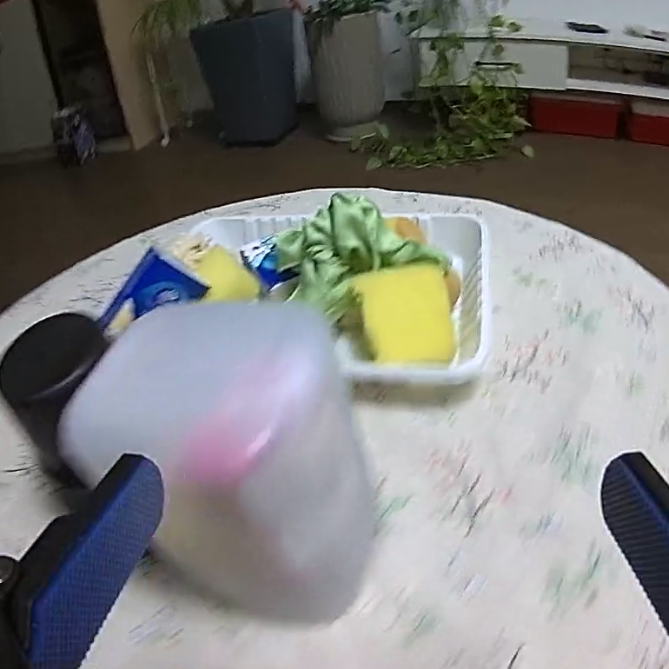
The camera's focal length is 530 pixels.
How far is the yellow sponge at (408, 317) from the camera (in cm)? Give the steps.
Actual span: about 5.7 cm
Endpoints: (362, 327), (450, 309)
Apparent span = sqrt((450 - 362)^2 + (327 - 309)^2) = 90 px
Depth = focal length * actual span / apparent span = 530 * 5.7 / 90 = 33.6 cm
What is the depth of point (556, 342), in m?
0.36
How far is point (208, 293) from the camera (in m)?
0.38
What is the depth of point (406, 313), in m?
0.34
